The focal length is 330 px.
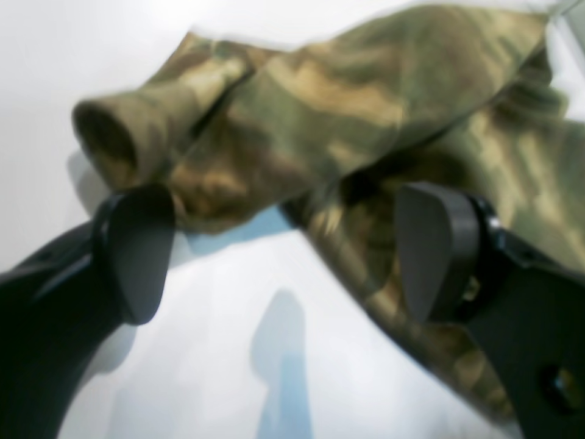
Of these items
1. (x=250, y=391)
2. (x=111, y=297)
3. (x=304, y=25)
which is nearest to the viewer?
(x=111, y=297)

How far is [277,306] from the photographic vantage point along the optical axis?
153 millimetres

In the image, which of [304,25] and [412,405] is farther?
[304,25]

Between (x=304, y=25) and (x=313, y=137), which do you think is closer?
(x=313, y=137)

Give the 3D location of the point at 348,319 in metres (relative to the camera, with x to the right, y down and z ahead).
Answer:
(0.028, 0.050, 0.165)

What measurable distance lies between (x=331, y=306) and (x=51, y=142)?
0.475 ft

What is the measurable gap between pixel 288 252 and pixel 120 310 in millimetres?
95

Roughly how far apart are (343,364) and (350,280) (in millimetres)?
40

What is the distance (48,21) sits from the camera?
0.155 m

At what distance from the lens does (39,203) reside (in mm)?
130

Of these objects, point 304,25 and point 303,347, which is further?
point 304,25

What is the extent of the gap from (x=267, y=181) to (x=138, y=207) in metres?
0.064

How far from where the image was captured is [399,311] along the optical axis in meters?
0.170

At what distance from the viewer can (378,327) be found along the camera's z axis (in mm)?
171

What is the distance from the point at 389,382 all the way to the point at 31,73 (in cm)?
21.8

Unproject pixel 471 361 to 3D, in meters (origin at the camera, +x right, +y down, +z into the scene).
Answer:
(0.093, 0.074, 0.171)

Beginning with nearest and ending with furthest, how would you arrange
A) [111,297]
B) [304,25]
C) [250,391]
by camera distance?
[111,297]
[250,391]
[304,25]

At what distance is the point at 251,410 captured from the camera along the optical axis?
5.28 inches

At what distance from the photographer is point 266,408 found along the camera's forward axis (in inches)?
5.38

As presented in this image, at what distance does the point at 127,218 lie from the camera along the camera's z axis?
3.02 inches

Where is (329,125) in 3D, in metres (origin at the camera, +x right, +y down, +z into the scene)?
(0.016, -0.040, 0.141)

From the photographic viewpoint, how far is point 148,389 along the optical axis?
4.85 inches
